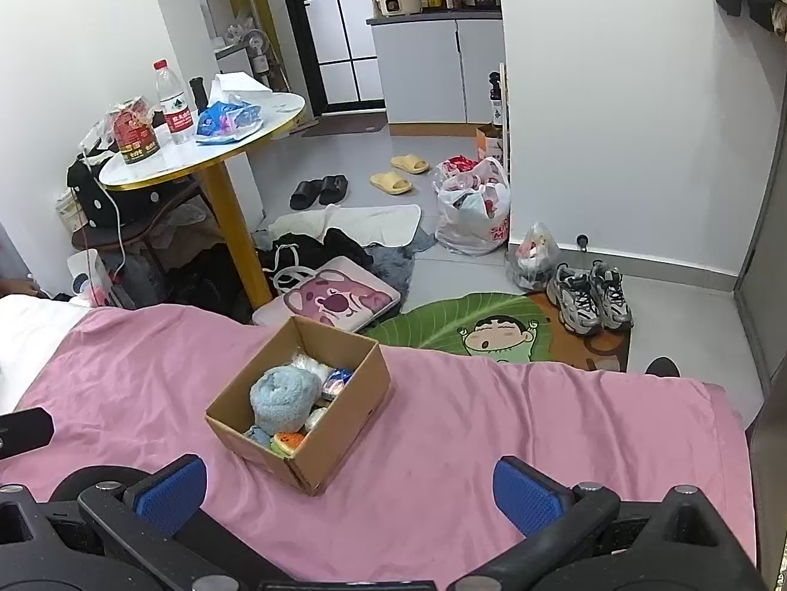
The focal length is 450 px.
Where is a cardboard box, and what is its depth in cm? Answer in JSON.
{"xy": [310, 470], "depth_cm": 50.9}
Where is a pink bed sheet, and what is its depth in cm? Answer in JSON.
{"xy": [130, 383], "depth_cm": 75.8}
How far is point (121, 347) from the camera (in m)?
0.826
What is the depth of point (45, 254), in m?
1.467
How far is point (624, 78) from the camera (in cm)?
92.2
